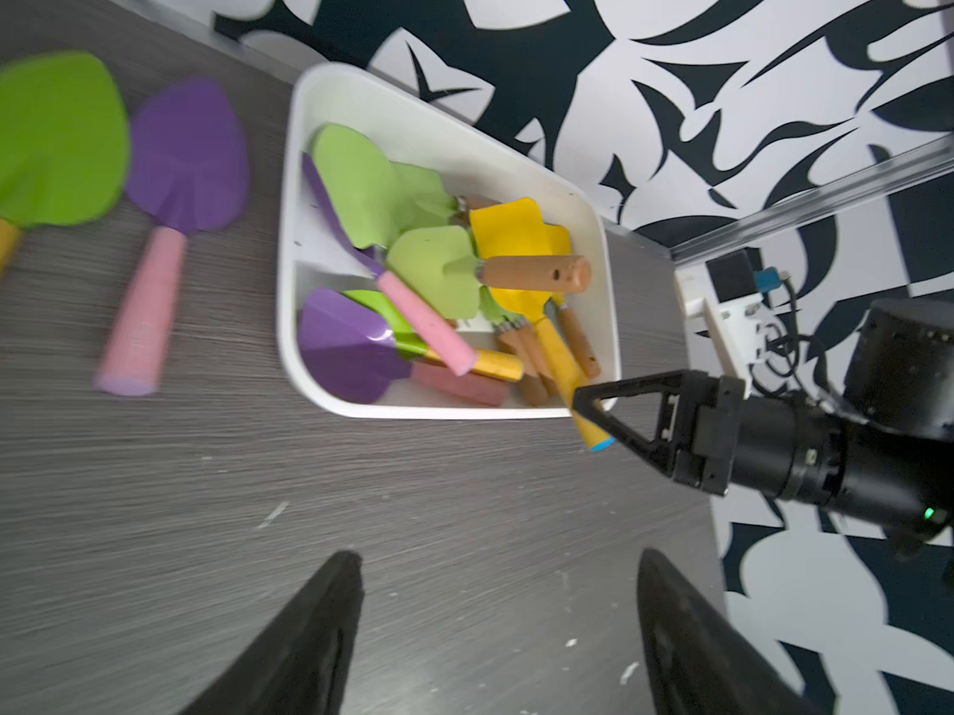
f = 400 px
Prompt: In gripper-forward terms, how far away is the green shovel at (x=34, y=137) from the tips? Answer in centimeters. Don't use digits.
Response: Twenty centimetres.

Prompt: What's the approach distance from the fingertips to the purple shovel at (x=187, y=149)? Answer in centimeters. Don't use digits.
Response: Twenty-five centimetres.

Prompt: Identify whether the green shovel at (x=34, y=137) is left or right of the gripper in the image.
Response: Left.

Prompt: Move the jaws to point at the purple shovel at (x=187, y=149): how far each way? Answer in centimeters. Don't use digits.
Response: Left by twenty-one centimetres / up by eight centimetres.

